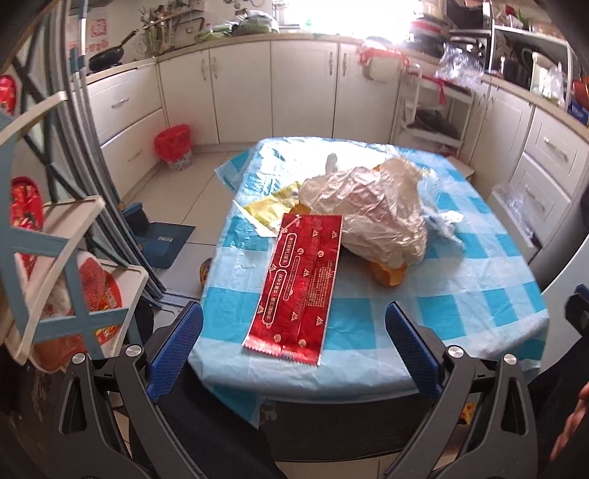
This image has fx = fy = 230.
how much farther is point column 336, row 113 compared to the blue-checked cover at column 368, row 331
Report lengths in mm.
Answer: 976mm
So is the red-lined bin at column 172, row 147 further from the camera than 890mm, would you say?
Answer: yes
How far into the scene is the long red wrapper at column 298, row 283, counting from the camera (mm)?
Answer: 212mm
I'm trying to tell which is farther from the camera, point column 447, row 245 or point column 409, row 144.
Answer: point column 409, row 144
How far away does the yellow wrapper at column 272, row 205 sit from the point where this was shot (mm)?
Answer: 321mm
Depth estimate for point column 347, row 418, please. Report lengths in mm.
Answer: 426mm
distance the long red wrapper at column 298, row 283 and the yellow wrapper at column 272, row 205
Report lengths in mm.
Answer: 146mm
